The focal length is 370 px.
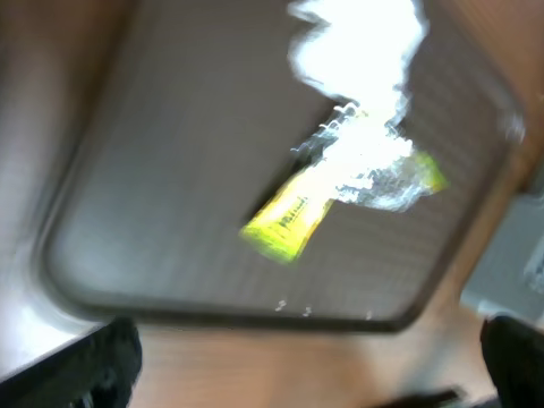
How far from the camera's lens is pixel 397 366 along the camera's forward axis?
0.50 m

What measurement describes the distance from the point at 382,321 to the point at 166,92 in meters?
0.35

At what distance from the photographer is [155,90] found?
213 mm

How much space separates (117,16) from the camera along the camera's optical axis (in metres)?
0.19

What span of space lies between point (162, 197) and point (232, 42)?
0.10 m

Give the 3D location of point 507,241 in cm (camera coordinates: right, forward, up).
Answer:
(32.3, 47.4, -5.2)

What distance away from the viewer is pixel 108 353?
84mm

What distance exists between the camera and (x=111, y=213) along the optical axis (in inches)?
8.95

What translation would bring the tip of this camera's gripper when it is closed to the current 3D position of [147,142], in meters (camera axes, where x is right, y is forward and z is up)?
(-0.080, 0.127, 0.070)

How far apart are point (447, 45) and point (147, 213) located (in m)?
0.28

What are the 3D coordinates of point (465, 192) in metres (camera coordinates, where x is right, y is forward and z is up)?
(0.228, 0.413, 0.014)

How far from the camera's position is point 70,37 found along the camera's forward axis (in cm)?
18.6

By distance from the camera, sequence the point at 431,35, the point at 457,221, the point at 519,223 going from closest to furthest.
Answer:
the point at 431,35
the point at 457,221
the point at 519,223

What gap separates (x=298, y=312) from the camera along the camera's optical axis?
0.35 m

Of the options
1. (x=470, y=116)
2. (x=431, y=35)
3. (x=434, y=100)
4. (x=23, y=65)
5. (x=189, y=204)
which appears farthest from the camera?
(x=470, y=116)

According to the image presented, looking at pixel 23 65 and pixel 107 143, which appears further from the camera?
pixel 107 143

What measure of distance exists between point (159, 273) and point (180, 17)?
0.16m

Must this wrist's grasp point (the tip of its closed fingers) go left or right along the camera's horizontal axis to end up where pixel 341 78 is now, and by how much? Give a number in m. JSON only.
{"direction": "right", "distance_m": 0.043}

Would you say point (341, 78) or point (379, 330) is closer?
point (341, 78)

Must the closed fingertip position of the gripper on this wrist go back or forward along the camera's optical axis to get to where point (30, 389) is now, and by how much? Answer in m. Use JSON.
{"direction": "back", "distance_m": 0.031}

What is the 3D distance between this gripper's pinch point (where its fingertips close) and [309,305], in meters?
0.27

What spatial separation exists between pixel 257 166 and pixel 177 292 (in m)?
0.11

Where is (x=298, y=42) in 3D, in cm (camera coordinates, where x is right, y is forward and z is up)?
(1.8, 24.1, 10.6)

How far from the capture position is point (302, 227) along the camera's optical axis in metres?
0.30

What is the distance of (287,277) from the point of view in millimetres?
321

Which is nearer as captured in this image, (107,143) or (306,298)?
(107,143)

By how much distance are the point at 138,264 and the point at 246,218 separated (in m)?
0.08
